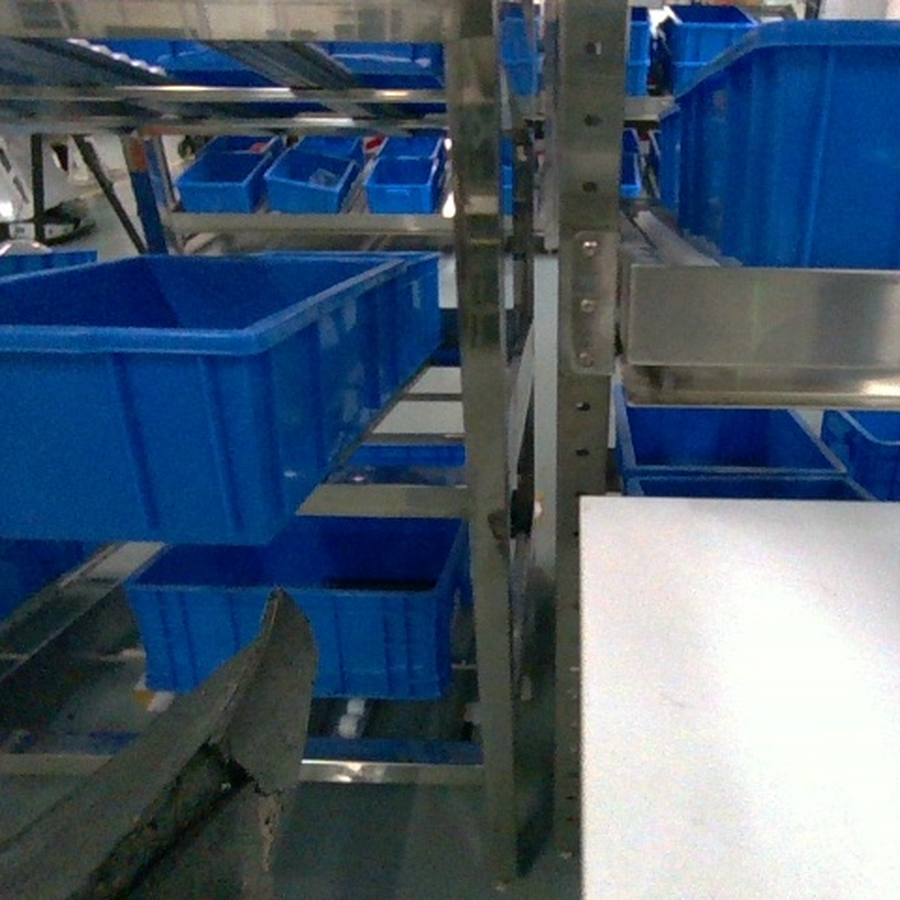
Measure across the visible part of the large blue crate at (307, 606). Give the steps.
Real span ≈ 41.8 cm
Opposite edges: (131, 604), (452, 609)
Apparent span = √((452 − 131)² + (609 − 604)²) = 321 px
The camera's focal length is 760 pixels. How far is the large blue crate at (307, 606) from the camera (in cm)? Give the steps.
Distance from the camera = focal length × real span ÷ apparent span = 760 × 41.8 ÷ 321 = 99.0 cm
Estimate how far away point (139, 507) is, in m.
0.566
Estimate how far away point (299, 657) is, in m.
0.094
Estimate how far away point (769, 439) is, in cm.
156.1
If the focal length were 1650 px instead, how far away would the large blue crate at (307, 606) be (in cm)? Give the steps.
Distance from the camera = focal length × real span ÷ apparent span = 1650 × 41.8 ÷ 321 = 214.9 cm
